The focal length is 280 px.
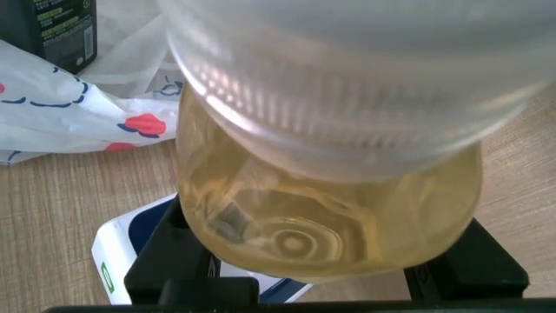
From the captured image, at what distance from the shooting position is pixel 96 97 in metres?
0.185

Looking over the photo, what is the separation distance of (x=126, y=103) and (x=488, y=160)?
0.387m

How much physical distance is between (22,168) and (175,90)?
0.131 metres

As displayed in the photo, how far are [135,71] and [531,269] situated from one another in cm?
47.1

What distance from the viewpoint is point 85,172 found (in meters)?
0.212

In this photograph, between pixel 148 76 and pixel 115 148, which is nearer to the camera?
pixel 115 148

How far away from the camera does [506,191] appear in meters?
0.329

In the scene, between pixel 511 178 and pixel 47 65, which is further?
pixel 511 178

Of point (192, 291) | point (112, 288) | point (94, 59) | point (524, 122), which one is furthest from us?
point (524, 122)

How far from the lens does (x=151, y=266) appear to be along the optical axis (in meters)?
0.067

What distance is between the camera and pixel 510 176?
12.80 inches

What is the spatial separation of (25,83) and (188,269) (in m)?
0.180

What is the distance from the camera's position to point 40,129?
0.565 feet

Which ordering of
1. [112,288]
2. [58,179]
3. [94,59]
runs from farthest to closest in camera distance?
[94,59] > [58,179] > [112,288]

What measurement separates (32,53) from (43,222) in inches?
4.50

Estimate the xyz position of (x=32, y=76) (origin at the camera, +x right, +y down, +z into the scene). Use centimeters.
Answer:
(-14.8, -4.8, 17.0)

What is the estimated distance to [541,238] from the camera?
0.309 meters

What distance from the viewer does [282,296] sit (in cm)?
16.8

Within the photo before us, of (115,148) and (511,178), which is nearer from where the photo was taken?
(115,148)

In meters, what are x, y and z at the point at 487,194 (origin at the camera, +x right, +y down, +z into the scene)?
(0.257, 0.047, 0.343)

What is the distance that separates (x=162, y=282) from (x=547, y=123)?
397 mm

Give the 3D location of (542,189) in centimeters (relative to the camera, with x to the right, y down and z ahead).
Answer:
(28.9, 3.7, 30.6)

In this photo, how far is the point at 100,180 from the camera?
0.703 feet
